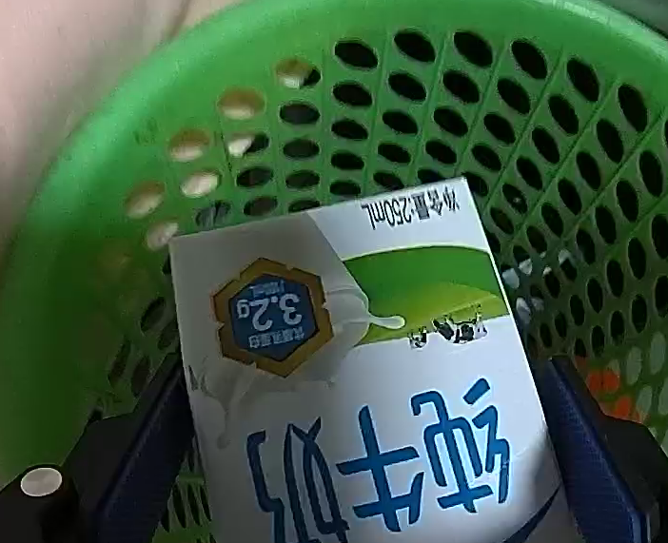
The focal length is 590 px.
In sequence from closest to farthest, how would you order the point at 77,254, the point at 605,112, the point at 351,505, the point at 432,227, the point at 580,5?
1. the point at 351,505
2. the point at 432,227
3. the point at 77,254
4. the point at 580,5
5. the point at 605,112

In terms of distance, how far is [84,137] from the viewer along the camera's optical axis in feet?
0.47

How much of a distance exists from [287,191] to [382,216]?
0.13m

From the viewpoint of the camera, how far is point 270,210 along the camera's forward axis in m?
0.24

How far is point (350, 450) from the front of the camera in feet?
0.32

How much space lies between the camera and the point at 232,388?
10.3cm

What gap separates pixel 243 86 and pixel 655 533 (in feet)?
0.55

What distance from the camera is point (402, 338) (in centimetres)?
10.6

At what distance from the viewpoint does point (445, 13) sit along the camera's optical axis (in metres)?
0.19

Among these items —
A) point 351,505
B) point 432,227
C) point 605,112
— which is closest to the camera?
point 351,505

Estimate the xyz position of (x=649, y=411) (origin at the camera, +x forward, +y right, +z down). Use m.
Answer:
(0.245, 0.148, 0.070)

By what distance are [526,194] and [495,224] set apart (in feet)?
0.10

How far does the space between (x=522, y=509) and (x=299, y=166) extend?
0.17 metres

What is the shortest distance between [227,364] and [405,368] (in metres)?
0.03

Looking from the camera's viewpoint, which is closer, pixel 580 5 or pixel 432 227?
pixel 432 227

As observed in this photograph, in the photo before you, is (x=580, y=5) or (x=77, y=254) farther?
(x=580, y=5)

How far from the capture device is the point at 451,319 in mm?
107

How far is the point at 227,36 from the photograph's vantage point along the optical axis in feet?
0.54

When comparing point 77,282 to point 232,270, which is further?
point 77,282

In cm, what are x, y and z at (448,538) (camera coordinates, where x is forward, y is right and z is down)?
(9.0, 1.8, 4.5)

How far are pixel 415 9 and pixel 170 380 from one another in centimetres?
15.1

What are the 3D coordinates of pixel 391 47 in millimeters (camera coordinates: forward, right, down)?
(201, 20, -81)

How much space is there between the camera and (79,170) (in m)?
0.14
